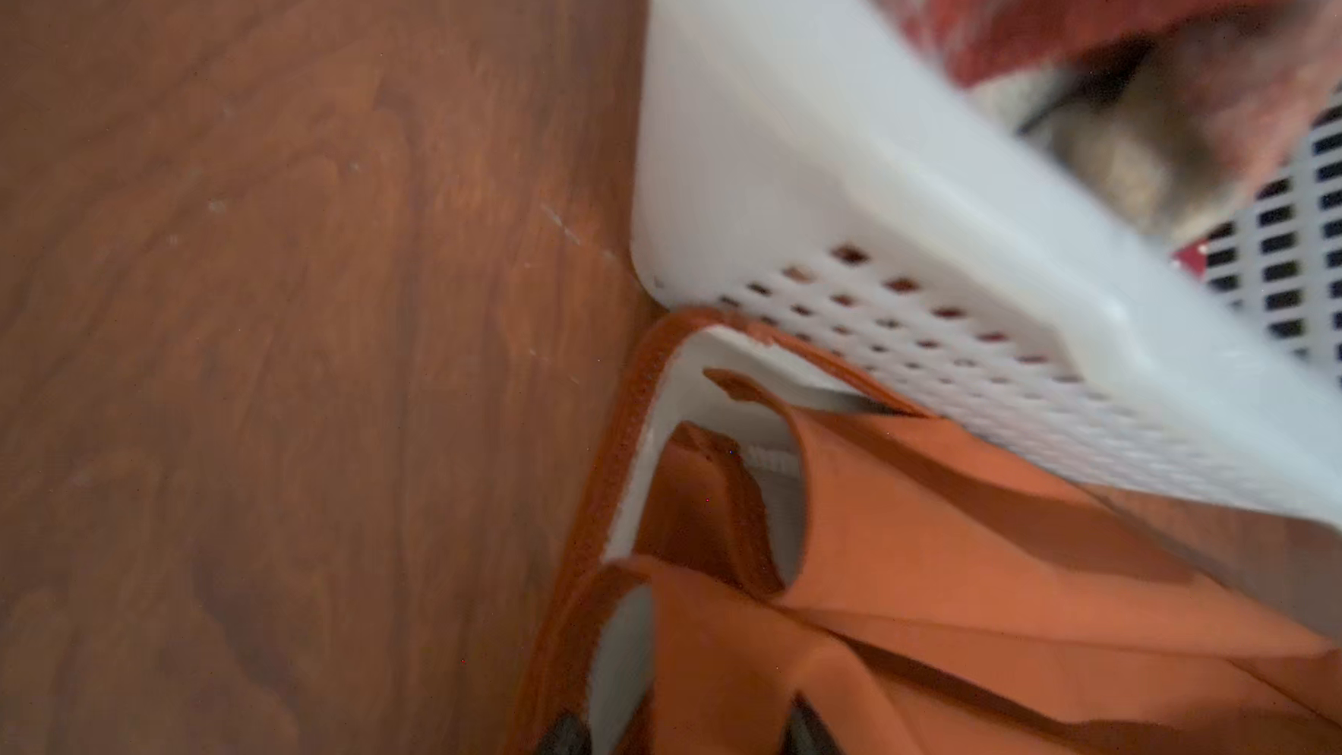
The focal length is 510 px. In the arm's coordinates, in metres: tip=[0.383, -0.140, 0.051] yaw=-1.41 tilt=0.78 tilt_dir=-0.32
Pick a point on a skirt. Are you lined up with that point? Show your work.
Skirt: at (996, 598)
Going straight down, the gripper lands at: (628, 678)
Offset right in the picture ≈ 0.079 m
Offset up in the picture ≈ 0.019 m
Picture right, in the arm's axes = (cos(yaw), sin(yaw)) = (cos(-1.41), sin(-1.41)) = (0.160, -0.987)
Picture up, in the arm's axes = (-sin(yaw), cos(yaw)) = (0.987, 0.160)
Move = offset right × picture right + offset up × picture up = 0.079 × (0.160, -0.987) + 0.019 × (0.987, 0.160) = (0.031, -0.075) m
Target = tip + move = (0.383, -0.140) + (0.031, -0.075) = (0.414, -0.215) m
Length of the move = √(0.031² + (-0.075)²) = 0.081 m
Lined up (within 0.02 m)? 0.081 ≥ 0.02, so no
